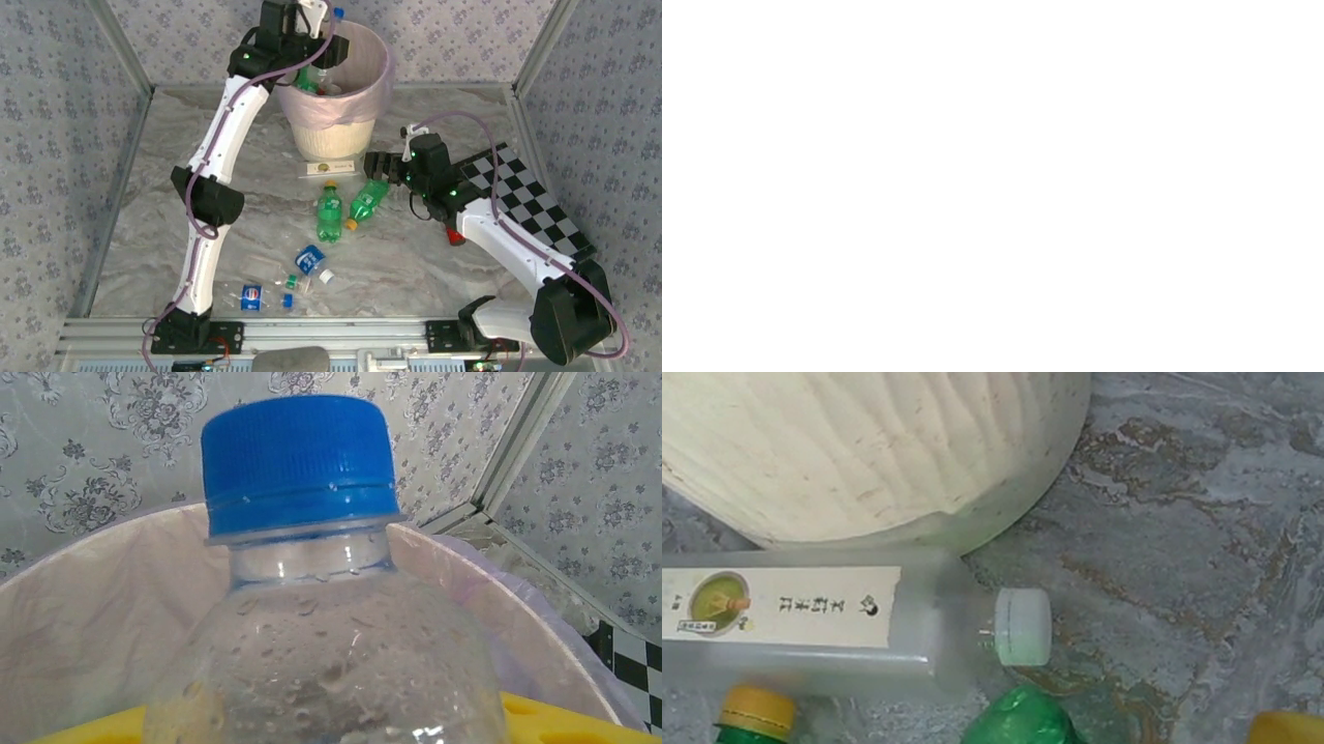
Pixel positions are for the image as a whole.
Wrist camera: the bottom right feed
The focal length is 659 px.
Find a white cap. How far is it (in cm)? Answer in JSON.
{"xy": [1020, 623], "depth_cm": 24.7}
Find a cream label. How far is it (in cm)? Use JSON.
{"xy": [767, 602], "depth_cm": 27.1}
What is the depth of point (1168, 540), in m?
0.288
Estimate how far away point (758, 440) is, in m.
0.208
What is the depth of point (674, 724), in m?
0.324
